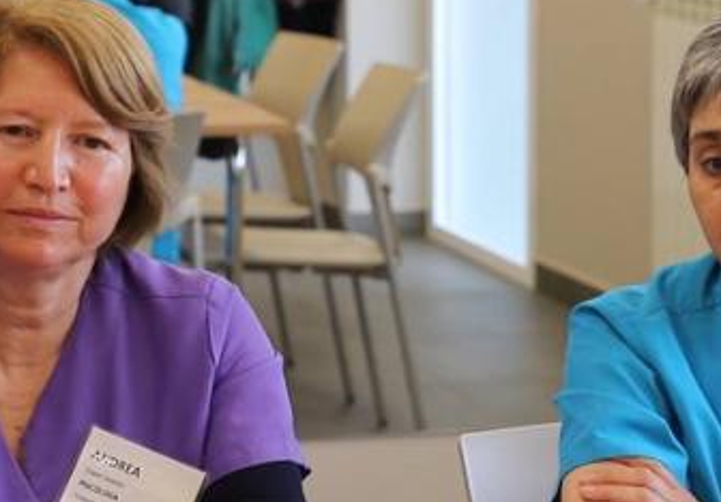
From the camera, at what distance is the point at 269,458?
81.9 inches

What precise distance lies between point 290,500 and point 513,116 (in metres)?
5.71

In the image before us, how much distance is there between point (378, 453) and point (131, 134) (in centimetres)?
103

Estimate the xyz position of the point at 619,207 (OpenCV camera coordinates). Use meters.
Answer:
(0.82, -0.14, 6.67)

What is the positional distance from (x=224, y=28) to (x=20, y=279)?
5975 millimetres

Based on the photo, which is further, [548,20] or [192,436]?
[548,20]

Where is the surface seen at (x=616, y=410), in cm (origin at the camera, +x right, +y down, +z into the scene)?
(25, 16, 209)

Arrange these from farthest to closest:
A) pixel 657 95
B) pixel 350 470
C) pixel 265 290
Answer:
pixel 265 290
pixel 657 95
pixel 350 470

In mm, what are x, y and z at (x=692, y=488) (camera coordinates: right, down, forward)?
(334, 239, 2131)

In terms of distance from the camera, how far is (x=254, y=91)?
642 cm

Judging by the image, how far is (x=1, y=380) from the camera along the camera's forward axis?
2.12m

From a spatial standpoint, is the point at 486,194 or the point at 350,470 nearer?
the point at 350,470

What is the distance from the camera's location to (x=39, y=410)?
2.08 meters

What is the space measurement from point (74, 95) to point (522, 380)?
13.5 feet

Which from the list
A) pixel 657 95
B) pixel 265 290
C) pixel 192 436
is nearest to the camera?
pixel 192 436

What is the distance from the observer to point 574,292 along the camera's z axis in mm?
7096

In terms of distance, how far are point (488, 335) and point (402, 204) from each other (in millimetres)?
1711

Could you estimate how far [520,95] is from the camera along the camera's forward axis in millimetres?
7640

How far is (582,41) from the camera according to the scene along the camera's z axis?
6868 millimetres

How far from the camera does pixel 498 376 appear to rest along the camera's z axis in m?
6.21

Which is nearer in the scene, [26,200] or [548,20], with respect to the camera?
[26,200]

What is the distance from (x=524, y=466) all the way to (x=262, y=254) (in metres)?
3.12

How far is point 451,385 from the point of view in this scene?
20.1ft
